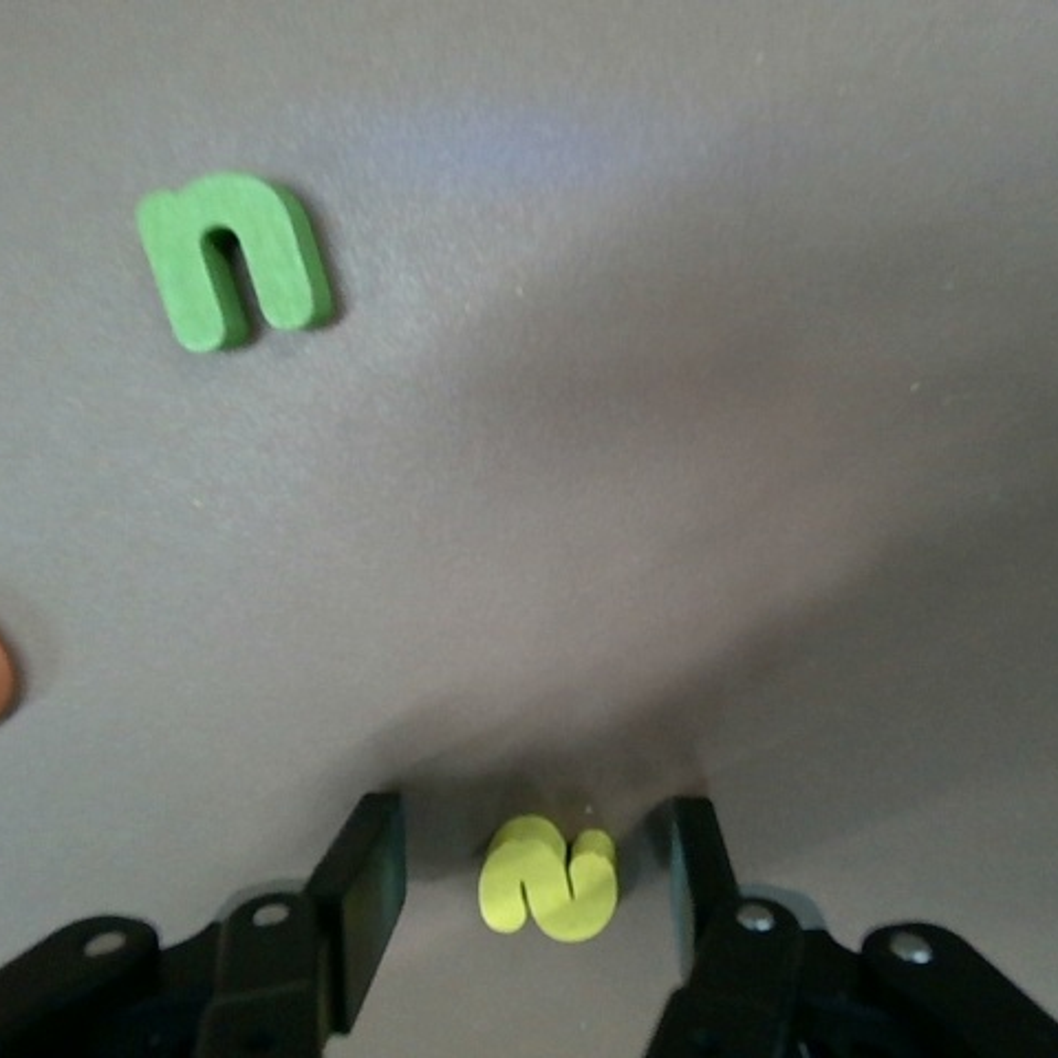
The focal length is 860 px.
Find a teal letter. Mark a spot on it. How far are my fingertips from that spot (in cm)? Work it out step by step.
Where the fingertips would meet: at (542, 842), depth ~ 16.4 cm
Teal letter: at (179, 221), depth ~ 12.8 cm
Forward = object depth - fingertip depth = 12.8 - 16.4 = -3.6 cm
Right of the fingertips ~ -5.2 cm
Down from the fingertips ~ -10.7 cm
Straight-line distance = sqrt(forward**2 + right**2 + down**2) = sqrt((-3.6)**2 + (-5.2)**2 + (-10.7)**2) = 12.4 cm
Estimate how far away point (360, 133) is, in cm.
13.2
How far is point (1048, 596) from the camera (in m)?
0.14
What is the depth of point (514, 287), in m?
0.14
